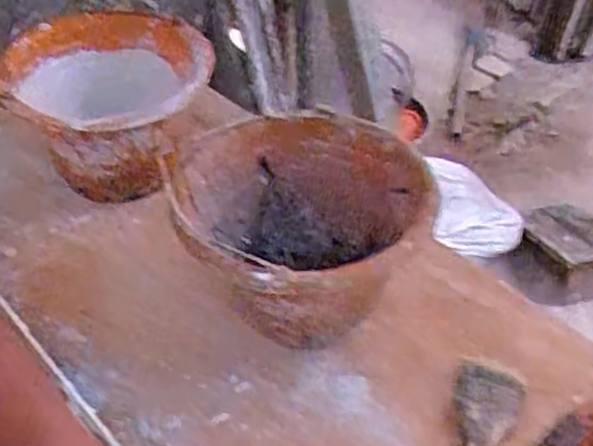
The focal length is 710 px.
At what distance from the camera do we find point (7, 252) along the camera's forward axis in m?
0.85

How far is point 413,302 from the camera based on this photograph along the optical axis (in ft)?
2.62

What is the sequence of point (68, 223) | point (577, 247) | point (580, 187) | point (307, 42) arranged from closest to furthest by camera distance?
point (68, 223) < point (307, 42) < point (577, 247) < point (580, 187)

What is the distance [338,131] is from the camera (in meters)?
0.75

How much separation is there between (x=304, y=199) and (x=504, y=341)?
262 mm

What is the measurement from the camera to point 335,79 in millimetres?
1504

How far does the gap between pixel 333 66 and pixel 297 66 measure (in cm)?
7.8

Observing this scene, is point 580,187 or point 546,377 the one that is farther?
point 580,187

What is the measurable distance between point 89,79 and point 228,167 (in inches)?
9.56

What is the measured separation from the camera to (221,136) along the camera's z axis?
750 millimetres

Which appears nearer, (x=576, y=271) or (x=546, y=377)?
(x=546, y=377)

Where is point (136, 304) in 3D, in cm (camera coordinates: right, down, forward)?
(-17.5, 8.8, 77.9)

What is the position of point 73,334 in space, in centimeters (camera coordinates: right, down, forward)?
(-23.3, 11.6, 74.6)

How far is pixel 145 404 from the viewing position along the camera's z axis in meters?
0.70

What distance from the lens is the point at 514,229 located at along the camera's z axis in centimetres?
175.5

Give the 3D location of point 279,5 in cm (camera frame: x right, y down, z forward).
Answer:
(-3.5, -45.3, 147.8)

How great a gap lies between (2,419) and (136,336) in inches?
11.20

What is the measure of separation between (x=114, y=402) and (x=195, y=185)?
22.6cm

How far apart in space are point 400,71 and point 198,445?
1337 millimetres

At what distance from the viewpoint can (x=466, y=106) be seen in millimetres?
2286

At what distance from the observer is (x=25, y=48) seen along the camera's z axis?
88.4 centimetres

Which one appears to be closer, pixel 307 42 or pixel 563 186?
pixel 307 42

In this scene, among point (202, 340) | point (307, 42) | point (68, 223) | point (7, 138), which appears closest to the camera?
point (202, 340)
